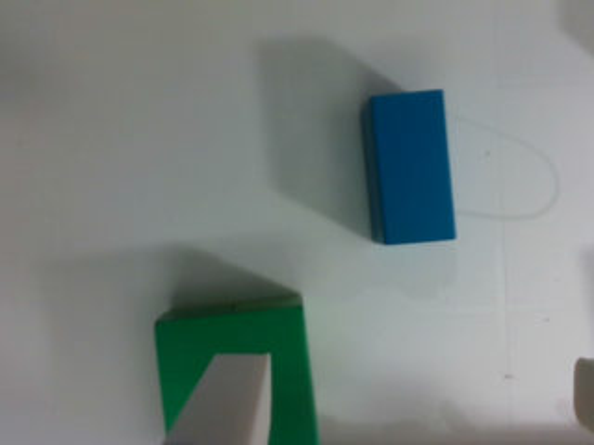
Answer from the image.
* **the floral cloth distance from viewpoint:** No floral cloth in this image.
* **real distance the point at x=212, y=49 to the point at x=505, y=204:** 5.7 inches.
* **the point at x=466, y=49 distance from lens:** 9.8 inches.
* **blue brick visible:** 1.
